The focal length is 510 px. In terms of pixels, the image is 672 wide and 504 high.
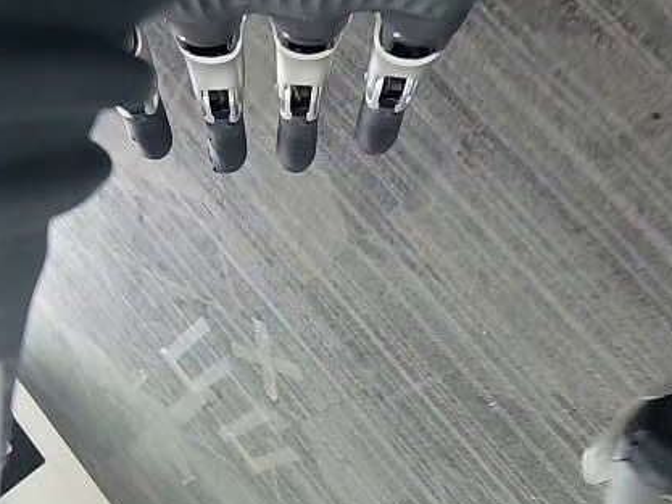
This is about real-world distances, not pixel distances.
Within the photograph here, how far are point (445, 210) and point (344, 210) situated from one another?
0.167m

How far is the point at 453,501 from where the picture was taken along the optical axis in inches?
40.35

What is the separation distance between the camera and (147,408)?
5.289ft

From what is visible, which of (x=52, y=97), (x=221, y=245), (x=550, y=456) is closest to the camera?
(x=52, y=97)

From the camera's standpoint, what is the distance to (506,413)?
86.7 cm

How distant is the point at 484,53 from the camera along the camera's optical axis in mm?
638

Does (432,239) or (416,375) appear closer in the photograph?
(432,239)

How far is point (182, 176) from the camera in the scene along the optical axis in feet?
3.338

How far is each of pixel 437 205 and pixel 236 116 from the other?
0.627 meters

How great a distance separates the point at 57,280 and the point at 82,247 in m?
0.309

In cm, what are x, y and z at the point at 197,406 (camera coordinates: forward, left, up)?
(141.7, 39.3, -44.0)

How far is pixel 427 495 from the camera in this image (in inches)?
41.54

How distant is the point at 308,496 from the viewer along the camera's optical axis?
1297 millimetres

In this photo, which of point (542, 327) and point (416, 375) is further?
point (416, 375)

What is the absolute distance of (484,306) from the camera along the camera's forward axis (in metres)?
0.798

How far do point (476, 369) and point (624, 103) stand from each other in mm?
441

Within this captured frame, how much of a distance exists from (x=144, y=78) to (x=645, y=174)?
66.4 cm

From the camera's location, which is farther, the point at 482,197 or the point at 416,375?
the point at 416,375

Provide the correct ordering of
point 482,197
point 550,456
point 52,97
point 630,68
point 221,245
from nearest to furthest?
1. point 52,97
2. point 630,68
3. point 482,197
4. point 550,456
5. point 221,245

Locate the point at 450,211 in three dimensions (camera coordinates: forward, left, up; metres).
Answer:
(0.753, -0.159, 0.058)

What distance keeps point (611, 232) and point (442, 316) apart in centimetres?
27.0

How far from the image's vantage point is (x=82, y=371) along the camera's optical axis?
1818 millimetres

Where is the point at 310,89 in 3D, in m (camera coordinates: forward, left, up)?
(0.157, 0.008, 0.051)
